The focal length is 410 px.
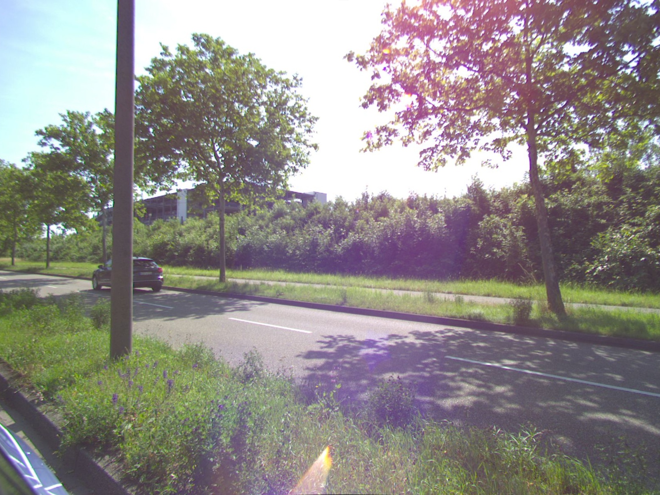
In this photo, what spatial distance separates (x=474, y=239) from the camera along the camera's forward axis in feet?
78.2

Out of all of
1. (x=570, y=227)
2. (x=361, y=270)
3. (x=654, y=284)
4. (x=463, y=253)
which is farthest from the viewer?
(x=361, y=270)

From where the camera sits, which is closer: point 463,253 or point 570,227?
point 570,227

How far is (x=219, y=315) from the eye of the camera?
37.1ft

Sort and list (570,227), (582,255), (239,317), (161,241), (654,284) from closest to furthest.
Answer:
(239,317), (654,284), (582,255), (570,227), (161,241)

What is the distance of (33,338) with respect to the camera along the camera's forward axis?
6.09 meters

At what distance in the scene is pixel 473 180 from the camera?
27.5 m

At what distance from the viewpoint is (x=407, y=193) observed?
99.0 ft

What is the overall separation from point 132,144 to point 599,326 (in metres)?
8.68

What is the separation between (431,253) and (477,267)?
309 cm

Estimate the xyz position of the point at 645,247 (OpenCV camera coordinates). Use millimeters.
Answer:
(13129, -9, 16620)

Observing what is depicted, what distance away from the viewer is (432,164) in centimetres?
1235

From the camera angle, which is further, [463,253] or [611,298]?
[463,253]

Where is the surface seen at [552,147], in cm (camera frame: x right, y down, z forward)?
(702, -306, 1273)

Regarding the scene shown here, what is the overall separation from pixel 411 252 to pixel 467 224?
4063 mm

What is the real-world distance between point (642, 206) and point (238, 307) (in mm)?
20291

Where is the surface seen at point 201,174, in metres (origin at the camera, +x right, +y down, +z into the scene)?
(-6.41, -3.55, 20.92)

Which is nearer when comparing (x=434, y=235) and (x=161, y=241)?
(x=434, y=235)

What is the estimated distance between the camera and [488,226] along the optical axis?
23.7m

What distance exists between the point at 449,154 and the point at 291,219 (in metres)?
27.3

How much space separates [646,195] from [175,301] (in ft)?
75.5

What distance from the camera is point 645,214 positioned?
19.7 metres

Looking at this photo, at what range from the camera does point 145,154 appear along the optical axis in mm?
18483
